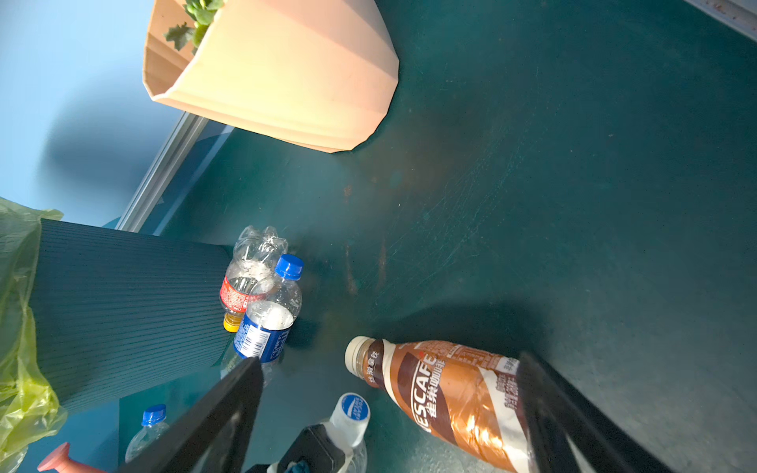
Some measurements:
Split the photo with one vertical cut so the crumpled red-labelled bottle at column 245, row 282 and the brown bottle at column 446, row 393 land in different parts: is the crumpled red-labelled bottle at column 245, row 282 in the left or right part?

Left

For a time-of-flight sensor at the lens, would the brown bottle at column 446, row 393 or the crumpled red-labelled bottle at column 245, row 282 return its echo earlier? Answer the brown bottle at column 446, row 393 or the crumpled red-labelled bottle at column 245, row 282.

The brown bottle

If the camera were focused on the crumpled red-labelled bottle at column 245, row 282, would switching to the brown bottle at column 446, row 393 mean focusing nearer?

Yes

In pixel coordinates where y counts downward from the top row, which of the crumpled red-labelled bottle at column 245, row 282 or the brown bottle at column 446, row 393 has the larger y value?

The brown bottle

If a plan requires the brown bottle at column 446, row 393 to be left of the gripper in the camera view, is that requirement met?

No

